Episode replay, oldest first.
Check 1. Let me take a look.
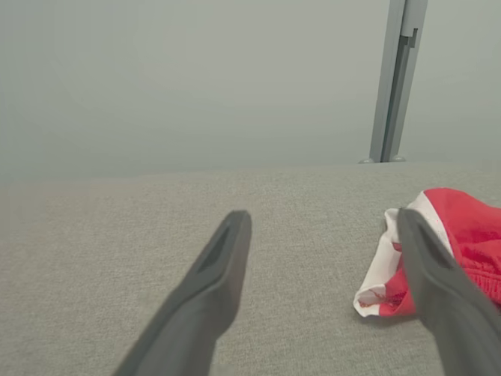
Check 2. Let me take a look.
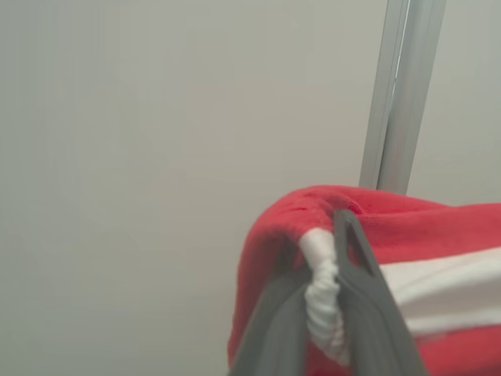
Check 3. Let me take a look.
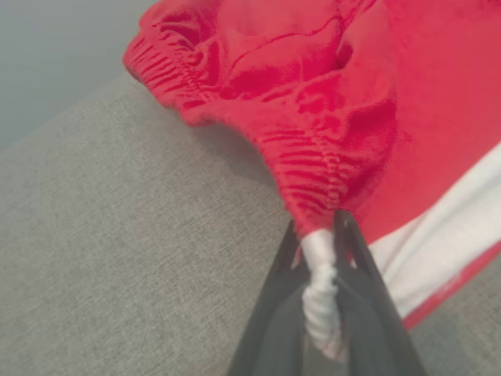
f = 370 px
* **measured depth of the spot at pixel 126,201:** 0.176 meters
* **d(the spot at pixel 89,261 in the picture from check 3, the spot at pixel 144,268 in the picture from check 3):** 0.026 meters
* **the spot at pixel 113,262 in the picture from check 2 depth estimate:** 0.389 meters
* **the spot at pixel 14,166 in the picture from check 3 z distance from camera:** 0.212 meters
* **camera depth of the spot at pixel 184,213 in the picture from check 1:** 0.362 meters
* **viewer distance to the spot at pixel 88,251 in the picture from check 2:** 0.379 meters
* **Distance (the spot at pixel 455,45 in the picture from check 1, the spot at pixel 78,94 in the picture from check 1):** 0.692 meters
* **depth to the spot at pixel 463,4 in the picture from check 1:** 0.635 meters
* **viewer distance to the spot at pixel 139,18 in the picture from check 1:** 0.626 meters
